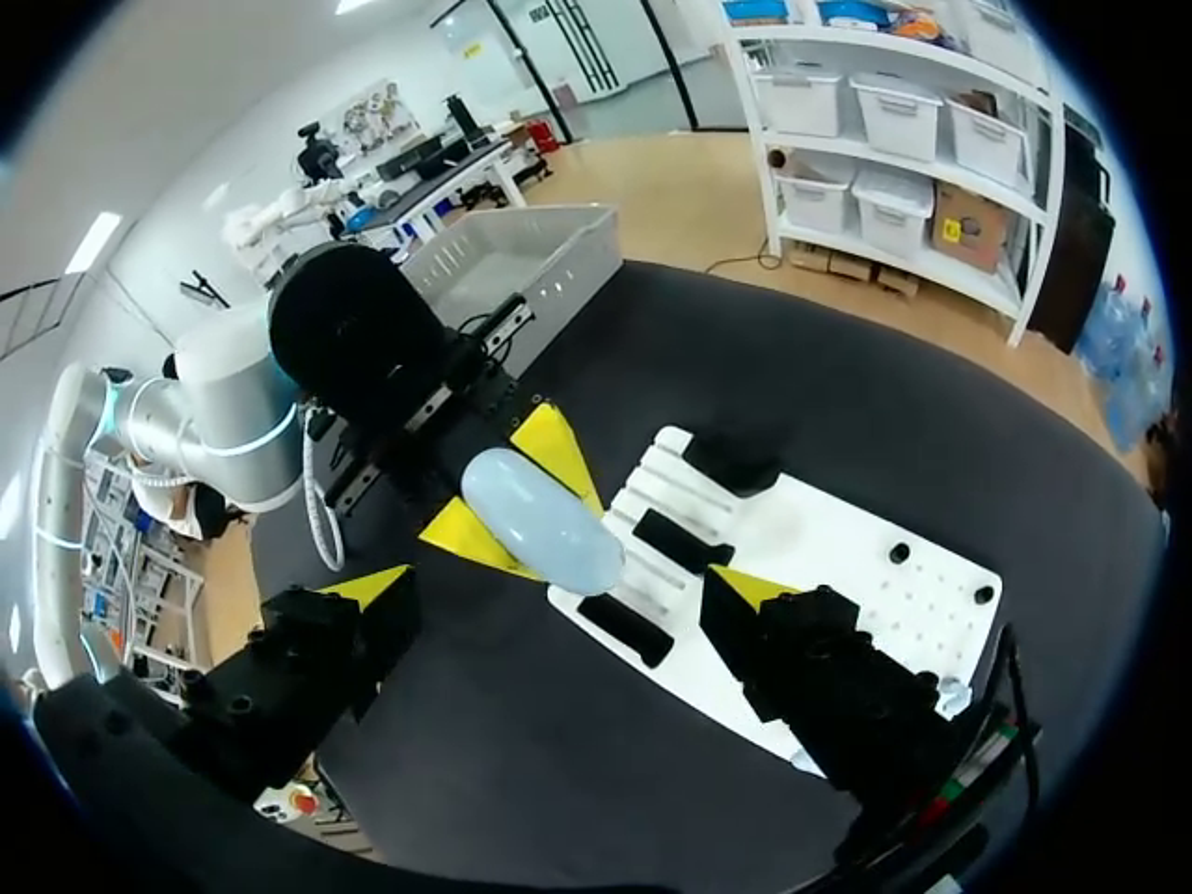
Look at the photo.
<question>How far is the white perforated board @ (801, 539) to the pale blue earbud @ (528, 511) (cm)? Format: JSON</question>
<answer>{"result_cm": 19.5}</answer>
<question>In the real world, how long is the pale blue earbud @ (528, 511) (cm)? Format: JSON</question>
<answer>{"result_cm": 5.5}</answer>
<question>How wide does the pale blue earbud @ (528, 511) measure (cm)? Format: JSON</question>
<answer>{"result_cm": 2.3}</answer>
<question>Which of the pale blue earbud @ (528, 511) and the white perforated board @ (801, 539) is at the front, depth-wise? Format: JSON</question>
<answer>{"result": "pale blue earbud"}</answer>
